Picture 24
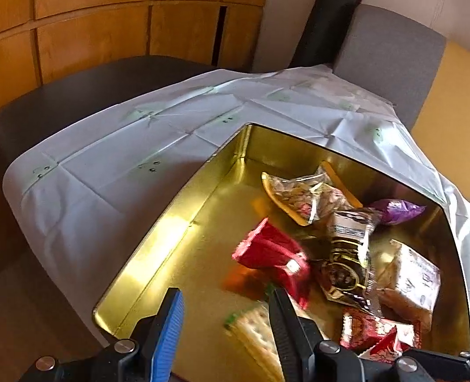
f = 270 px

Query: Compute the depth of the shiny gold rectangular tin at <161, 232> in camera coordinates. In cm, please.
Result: 19.4cm
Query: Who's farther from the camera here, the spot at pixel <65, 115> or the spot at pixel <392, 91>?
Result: the spot at pixel <392, 91>
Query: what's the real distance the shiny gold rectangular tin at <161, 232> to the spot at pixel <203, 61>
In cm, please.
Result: 105.8cm
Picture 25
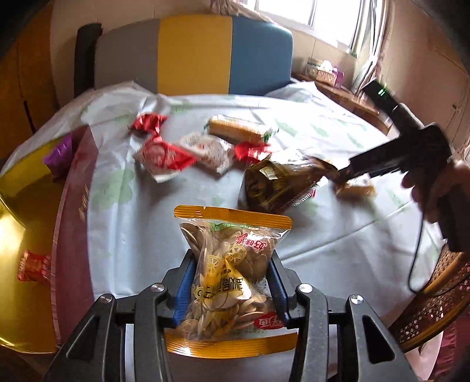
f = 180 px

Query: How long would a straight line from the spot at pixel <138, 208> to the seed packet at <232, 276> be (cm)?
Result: 12.5cm
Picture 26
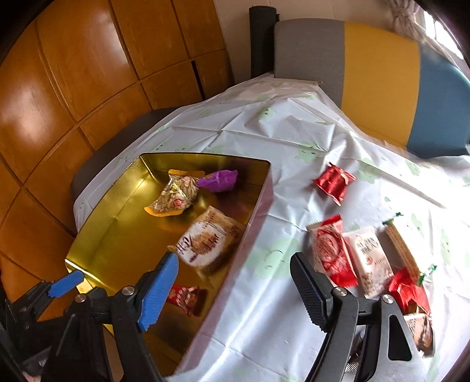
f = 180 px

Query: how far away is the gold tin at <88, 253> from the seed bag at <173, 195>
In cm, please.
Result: 21.0cm
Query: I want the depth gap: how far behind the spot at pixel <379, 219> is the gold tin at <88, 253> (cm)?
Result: 5.3cm
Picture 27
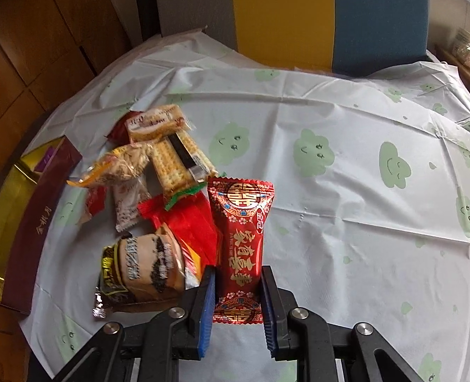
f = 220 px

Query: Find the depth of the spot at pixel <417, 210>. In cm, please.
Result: 16.1cm
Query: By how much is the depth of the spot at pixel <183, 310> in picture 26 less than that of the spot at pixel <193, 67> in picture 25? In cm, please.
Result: 52.0cm
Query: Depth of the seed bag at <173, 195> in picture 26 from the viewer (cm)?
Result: 26.0cm
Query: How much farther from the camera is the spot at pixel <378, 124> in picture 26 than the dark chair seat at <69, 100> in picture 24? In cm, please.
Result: 13.4cm
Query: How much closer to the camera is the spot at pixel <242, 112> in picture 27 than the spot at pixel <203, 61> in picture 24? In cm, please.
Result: 80.3cm
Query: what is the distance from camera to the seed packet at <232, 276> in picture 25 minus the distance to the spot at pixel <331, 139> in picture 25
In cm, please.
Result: -24.4cm
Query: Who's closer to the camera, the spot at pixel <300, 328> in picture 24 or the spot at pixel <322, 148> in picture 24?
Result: the spot at pixel <300, 328> in picture 24
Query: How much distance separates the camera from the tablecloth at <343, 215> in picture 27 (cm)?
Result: 17.3cm
